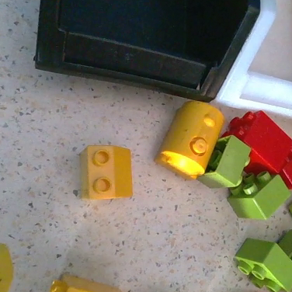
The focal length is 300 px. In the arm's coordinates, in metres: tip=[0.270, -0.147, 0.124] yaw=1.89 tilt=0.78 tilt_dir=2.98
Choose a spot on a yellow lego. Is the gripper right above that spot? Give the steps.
Yellow lego: pixel (106, 171)
Where the gripper would land: (87, 234)
Error right in the picture ≈ 0.004 m
Error up in the picture ≈ 0.038 m
Picture right, in the arm's axes = (cos(yaw), sin(yaw)) = (cos(1.89), sin(1.89)) = (-0.314, 0.949)
Picture up, in the arm's axes = (-sin(yaw), cos(yaw)) = (-0.949, -0.314)
Move = error right · picture right + error up · picture up = 0.004 · (-0.314, 0.949) + 0.038 · (-0.949, -0.314) = (-0.037, -0.008) m
Target = tip + move = (0.270, -0.147) + (-0.037, -0.008) = (0.233, -0.155) m
Distance to move = √((-0.037)² + (-0.008)²) = 0.038 m
Lined up (within 0.02 m)? 0.038 ≥ 0.02, so no
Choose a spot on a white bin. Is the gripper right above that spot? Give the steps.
White bin: pixel (279, 91)
Where the gripper would land: (87, 234)
Error right in the picture ≈ 0.128 m
Error up in the picture ≈ 0.102 m
Picture right, in the arm's axes = (cos(yaw), sin(yaw)) = (cos(1.89), sin(1.89)) = (-0.314, 0.949)
Picture up, in the arm's axes = (-sin(yaw), cos(yaw)) = (-0.949, -0.314)
Move = error right · picture right + error up · picture up = 0.128 · (-0.314, 0.949) + 0.102 · (-0.949, -0.314) = (-0.137, 0.089) m
Target = tip + move = (0.270, -0.147) + (-0.137, 0.089) = (0.133, -0.058) m
Distance to move = √((-0.137)² + 0.089²) = 0.163 m
Lined up (within 0.02 m)? 0.163 ≥ 0.02, so no
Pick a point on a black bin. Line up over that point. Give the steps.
Black bin: pixel (140, 50)
Where the gripper would land: (87, 234)
Error right in the picture ≈ 0.017 m
Error up in the picture ≈ 0.110 m
Picture right, in the arm's axes = (cos(yaw), sin(yaw)) = (cos(1.89), sin(1.89)) = (-0.314, 0.949)
Picture up, in the arm's axes = (-sin(yaw), cos(yaw)) = (-0.949, -0.314)
Move = error right · picture right + error up · picture up = 0.017 · (-0.314, 0.949) + 0.110 · (-0.949, -0.314) = (-0.110, -0.018) m
Target = tip + move = (0.270, -0.147) + (-0.110, -0.018) = (0.160, -0.165) m
Distance to move = √((-0.110)² + (-0.018)²) = 0.111 m
Lined up already (within 0.02 m)? 0.111 ≥ 0.02, so no
